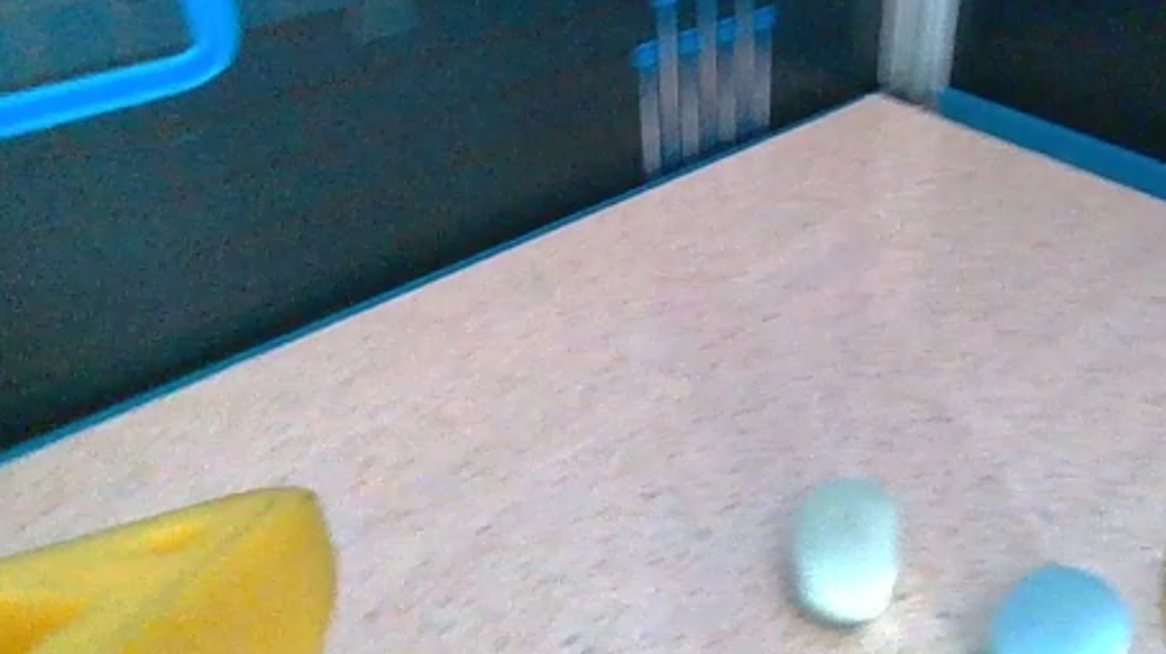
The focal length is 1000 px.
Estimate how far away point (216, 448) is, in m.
0.463
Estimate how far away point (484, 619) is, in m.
0.383
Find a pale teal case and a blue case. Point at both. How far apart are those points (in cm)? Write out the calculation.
Pale teal case: at (847, 553), depth ≈ 38.1 cm
Blue case: at (1054, 642), depth ≈ 34.5 cm
Offset across the image ≈ 7.1 cm
Depth offset = 38.1 - 34.5 = 3.6 cm
Straight-line distance = √(offset across the image² + depth offset²) = √(7.1² + 3.6²) = 8.0 cm
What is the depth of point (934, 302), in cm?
57.1
